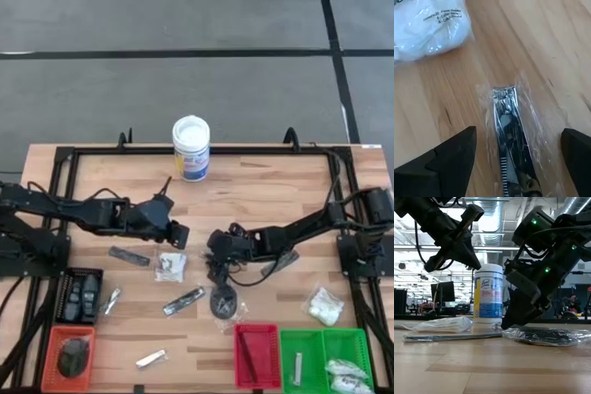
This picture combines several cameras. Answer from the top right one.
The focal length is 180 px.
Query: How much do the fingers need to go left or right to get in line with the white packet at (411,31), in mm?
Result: 65 millimetres left
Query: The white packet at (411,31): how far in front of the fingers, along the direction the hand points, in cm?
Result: 2.1 centimetres
